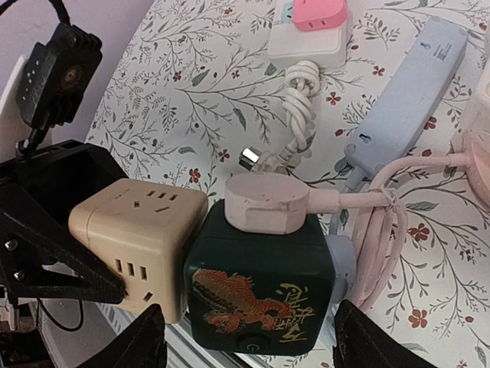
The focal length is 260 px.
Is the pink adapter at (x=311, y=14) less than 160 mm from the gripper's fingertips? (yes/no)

No

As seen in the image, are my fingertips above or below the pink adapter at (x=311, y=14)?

Below

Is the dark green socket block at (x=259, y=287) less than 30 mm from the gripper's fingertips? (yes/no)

Yes

